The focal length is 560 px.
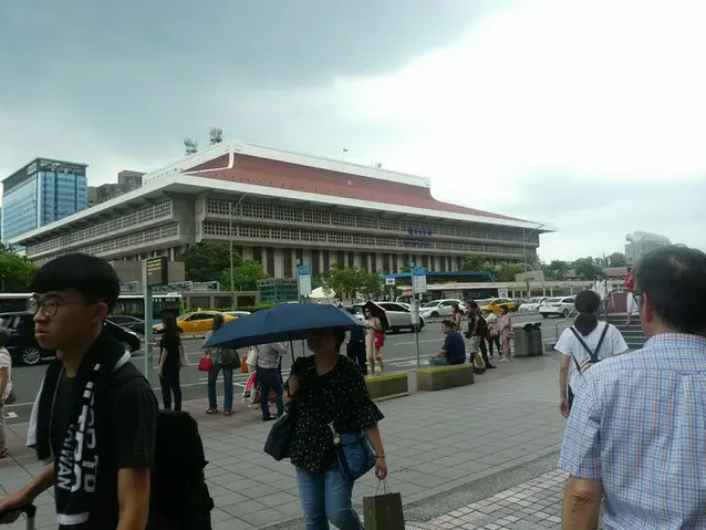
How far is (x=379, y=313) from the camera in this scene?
9.39m

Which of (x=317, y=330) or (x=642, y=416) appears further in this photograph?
(x=317, y=330)

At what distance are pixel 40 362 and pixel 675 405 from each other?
21.9m

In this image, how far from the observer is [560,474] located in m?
5.56

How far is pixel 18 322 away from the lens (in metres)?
19.6

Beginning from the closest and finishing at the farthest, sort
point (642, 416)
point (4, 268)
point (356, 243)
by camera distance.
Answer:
1. point (642, 416)
2. point (4, 268)
3. point (356, 243)

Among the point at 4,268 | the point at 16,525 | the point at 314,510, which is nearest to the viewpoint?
the point at 314,510

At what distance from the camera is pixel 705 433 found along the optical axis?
155 centimetres

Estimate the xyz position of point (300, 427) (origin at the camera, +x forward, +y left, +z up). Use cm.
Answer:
(333, 31, -97)

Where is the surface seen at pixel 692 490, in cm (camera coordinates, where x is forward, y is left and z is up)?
(151, -91, -61)

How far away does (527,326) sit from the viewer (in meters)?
17.7

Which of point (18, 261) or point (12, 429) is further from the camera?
point (18, 261)

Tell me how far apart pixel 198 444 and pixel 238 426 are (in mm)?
7194

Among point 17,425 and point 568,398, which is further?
point 17,425

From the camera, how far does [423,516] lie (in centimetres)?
466

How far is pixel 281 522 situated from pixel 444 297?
236ft

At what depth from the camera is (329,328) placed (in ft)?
11.4

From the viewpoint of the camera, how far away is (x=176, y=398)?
9451mm

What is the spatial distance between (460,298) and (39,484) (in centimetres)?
7366

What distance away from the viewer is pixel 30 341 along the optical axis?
19231 millimetres

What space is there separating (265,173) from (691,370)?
74799 millimetres

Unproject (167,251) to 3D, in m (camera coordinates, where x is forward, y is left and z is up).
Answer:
(68.75, 22.71, 1.63)

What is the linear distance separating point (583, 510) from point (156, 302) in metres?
35.0
